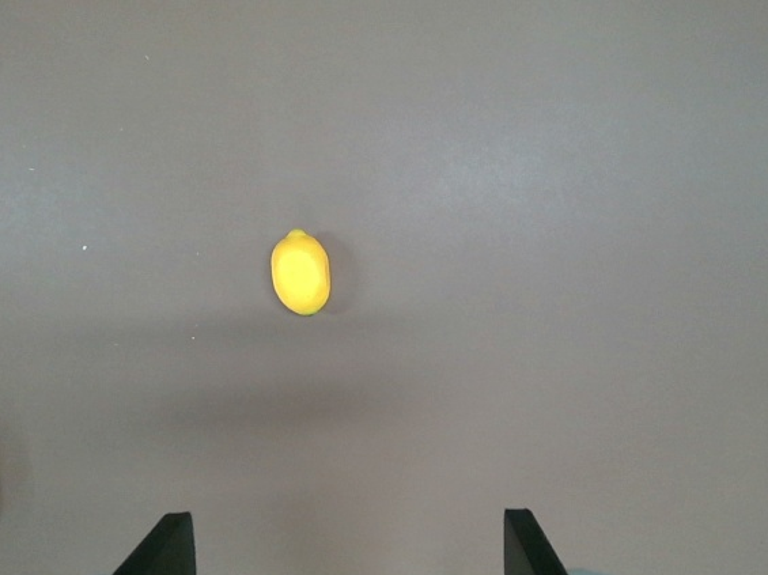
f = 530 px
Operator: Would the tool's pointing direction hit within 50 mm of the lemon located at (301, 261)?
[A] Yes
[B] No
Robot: B
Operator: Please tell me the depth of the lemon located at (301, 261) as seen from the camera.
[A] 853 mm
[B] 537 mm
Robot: B
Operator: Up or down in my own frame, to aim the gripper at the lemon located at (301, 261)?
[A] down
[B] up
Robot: B
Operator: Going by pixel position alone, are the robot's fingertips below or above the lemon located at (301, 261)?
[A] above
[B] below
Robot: B
